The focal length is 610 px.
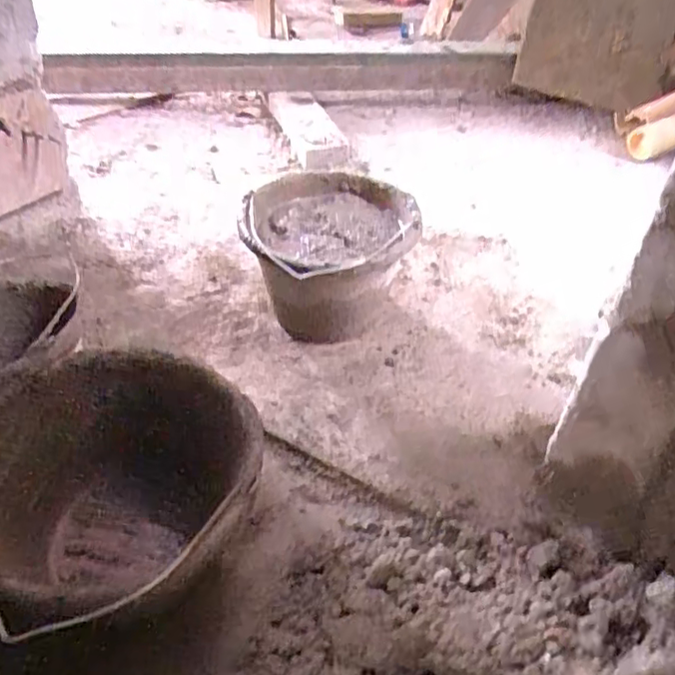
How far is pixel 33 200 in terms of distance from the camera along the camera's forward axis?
91.4 cm

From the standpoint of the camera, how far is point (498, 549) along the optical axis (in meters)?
0.602

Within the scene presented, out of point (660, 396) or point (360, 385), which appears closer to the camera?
point (660, 396)

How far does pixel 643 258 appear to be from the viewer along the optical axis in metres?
0.464

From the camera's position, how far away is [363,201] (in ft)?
2.856

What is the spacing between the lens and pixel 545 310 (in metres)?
0.912

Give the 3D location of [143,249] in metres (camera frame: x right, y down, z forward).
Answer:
(-0.312, -0.142, 0.982)

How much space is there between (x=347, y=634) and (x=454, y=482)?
20.8 cm

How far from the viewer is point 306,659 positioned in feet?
1.730

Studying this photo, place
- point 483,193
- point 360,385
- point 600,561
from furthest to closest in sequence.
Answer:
point 483,193 → point 360,385 → point 600,561

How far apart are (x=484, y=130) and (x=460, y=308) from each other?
23.25 inches

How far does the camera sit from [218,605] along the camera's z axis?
574 millimetres

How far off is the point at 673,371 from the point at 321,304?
1.343ft

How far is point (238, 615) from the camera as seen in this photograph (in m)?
0.565

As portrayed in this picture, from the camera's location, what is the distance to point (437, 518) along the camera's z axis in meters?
0.642

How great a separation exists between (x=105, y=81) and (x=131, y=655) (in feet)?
3.938

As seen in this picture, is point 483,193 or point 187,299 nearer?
point 187,299

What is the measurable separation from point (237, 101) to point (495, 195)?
0.658 metres

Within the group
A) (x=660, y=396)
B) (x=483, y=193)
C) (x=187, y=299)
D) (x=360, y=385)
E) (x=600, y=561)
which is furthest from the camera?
(x=483, y=193)

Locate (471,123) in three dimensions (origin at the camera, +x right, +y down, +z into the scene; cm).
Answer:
(29.2, -46.6, 133.0)

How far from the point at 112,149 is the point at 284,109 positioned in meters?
0.385

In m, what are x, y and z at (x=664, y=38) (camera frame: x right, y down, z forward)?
(0.709, -0.649, 1.327)

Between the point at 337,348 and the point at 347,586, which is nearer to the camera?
the point at 347,586
